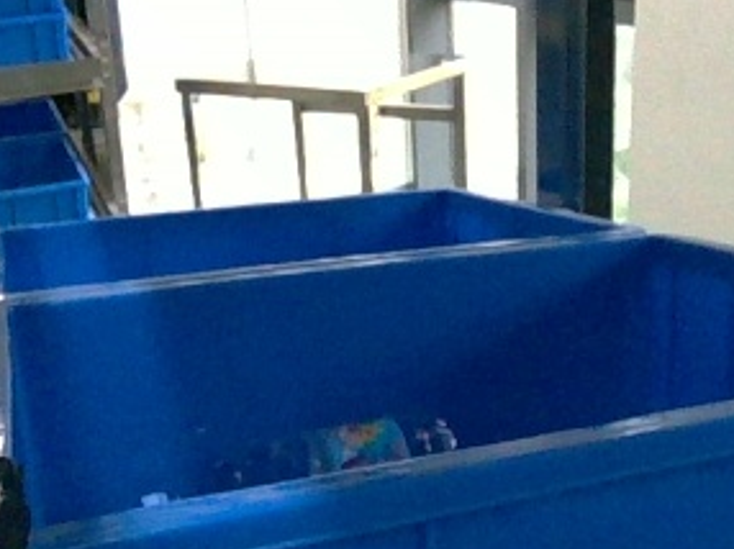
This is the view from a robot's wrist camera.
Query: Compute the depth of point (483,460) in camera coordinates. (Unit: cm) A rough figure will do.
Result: Depth: 33 cm.
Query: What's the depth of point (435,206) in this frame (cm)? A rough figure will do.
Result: It's about 102 cm away.
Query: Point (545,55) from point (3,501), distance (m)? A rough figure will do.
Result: Roughly 0.85 m.
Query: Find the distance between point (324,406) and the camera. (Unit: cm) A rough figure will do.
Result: 68 cm from the camera.
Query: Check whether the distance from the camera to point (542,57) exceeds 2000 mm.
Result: no
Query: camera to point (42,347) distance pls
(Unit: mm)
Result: 614 mm.
